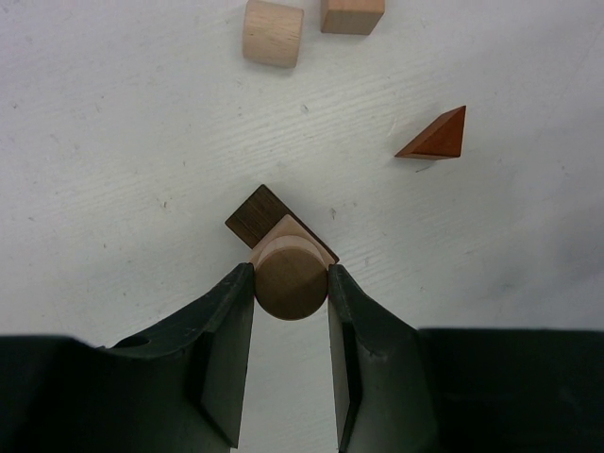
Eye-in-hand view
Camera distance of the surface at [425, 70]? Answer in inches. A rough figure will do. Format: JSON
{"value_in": 9}

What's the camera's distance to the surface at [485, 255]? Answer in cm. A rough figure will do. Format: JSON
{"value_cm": 25}

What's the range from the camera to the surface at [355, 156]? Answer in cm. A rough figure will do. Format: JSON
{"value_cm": 23}

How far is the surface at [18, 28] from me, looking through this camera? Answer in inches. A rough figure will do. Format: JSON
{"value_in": 8}

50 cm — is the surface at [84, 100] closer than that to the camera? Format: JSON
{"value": true}

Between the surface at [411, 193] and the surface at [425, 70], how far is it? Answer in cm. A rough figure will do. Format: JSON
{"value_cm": 8}

